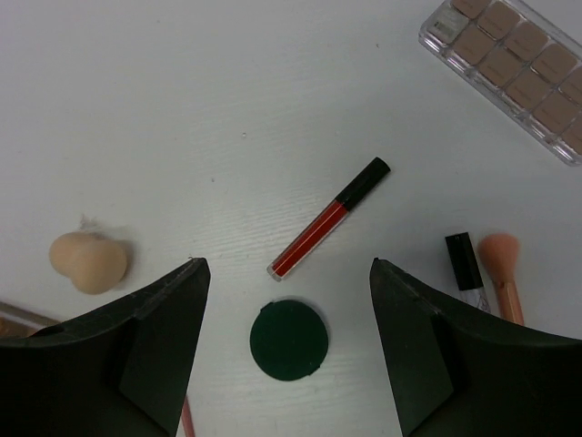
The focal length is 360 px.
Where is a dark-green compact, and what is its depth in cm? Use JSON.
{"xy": [289, 339], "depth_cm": 23.4}
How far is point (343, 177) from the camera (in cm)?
23.9
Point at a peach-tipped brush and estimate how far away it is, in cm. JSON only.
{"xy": [499, 264], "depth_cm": 21.2}
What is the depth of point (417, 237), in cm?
22.9
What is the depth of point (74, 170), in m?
0.28
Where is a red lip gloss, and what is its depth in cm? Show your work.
Pixel: (328, 218)
Edge pixels: (273, 277), (384, 163)
Span in pixels = sqrt((384 - 273)^2 + (277 - 163)^2) = 159 px
Actual span ≈ 10.4 cm
Depth = focal length * actual span / span in pixels = 360 * 10.4 / 159 = 23.5 cm
